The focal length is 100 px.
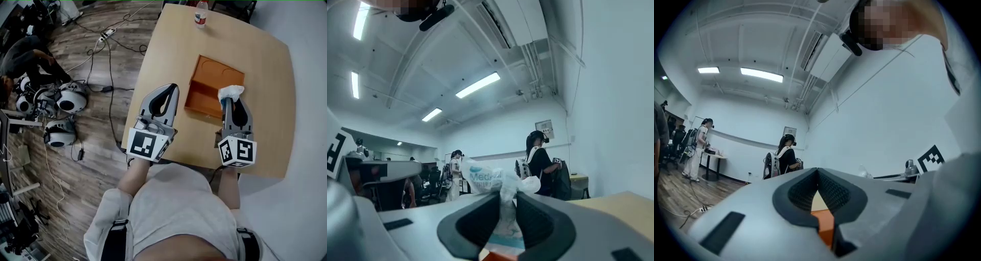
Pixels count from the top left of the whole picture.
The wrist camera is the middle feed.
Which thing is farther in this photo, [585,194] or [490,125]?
[490,125]

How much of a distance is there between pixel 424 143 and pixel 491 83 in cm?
418.5

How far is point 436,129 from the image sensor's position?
17.020 feet

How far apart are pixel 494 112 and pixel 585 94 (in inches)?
114.66

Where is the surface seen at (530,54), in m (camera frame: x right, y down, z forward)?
(0.760, -1.582, 1.740)

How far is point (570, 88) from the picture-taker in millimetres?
1507

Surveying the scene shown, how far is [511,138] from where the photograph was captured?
3.025m

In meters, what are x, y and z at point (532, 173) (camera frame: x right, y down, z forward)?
(0.470, 0.484, 1.011)

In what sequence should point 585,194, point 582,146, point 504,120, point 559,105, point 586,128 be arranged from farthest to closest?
point 504,120, point 559,105, point 582,146, point 586,128, point 585,194

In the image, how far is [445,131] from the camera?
5.221 metres

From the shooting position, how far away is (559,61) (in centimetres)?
159.4

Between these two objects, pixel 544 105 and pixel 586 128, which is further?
pixel 544 105

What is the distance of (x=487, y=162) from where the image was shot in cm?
339.9

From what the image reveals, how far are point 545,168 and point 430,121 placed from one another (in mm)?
5428

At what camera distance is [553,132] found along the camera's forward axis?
2362 mm

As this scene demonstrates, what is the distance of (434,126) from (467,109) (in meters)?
2.441

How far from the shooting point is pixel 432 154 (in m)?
5.387
